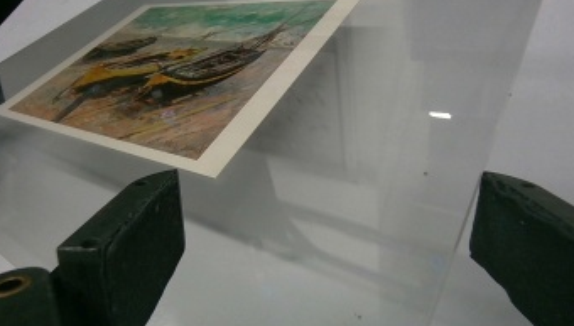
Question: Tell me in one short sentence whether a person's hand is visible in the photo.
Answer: No, there is no hand in view.

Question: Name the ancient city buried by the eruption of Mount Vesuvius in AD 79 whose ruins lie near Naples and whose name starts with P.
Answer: Pompeii

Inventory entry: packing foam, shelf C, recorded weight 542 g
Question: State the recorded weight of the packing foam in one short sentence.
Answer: The recorded weight of the packing foam is 542 g.

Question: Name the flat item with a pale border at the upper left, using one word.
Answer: Print

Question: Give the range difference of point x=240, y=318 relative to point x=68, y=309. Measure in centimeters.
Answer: 8.1 centimetres.

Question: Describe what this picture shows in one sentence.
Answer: Two dark gripper fingers reach in over a pale, glossy surface, with a white-bordered picture of boats on a shore at the upper left.

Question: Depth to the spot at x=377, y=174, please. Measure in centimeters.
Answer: 15.3 centimetres.

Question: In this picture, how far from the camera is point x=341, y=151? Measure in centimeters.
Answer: 16.7 centimetres.

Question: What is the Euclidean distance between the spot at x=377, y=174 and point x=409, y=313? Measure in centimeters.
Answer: 5.5 centimetres.

